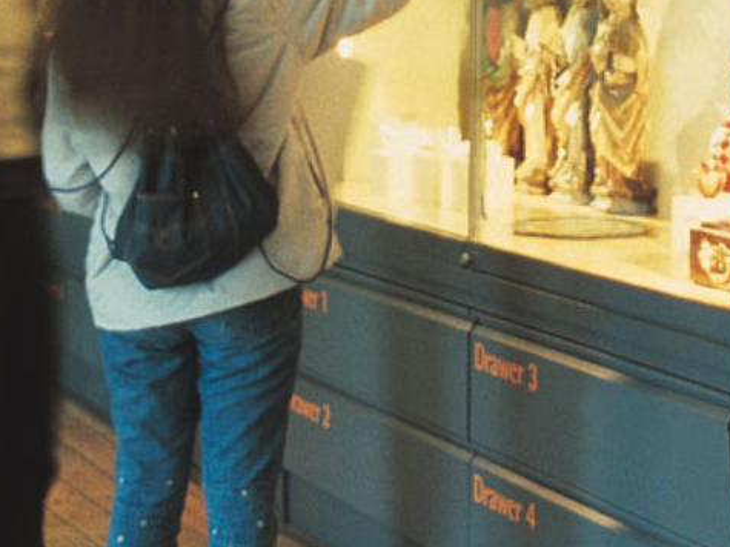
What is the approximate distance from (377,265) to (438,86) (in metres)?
0.41

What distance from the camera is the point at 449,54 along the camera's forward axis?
14.7ft

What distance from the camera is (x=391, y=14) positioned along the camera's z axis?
3624 millimetres

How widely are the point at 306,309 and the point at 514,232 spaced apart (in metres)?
0.83

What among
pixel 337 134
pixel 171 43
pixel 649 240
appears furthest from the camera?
pixel 337 134

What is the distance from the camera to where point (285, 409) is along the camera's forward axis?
371 cm

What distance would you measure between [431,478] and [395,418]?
196 millimetres

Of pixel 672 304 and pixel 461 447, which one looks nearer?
pixel 672 304

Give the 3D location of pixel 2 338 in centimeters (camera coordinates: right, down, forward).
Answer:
(-69, 13, 405)

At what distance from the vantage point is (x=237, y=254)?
347 cm

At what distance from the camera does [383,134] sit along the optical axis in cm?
474

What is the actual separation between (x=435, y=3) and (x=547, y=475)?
3.67 ft

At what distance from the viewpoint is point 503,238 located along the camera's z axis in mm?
4175

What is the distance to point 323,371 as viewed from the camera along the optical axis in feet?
15.9

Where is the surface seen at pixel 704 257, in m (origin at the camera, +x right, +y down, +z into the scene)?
(0.58, -0.03, 3.55)

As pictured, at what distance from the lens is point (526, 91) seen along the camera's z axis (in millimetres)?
4354

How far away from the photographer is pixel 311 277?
3.64m

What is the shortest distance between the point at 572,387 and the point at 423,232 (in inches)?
25.9

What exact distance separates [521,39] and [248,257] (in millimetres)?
1057

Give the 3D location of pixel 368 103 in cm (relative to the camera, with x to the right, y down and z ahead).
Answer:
(1, -39, 482)

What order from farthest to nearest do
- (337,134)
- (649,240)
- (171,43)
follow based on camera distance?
(337,134) > (649,240) > (171,43)

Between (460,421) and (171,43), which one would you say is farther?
(460,421)

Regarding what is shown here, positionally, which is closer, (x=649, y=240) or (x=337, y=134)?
(x=649, y=240)
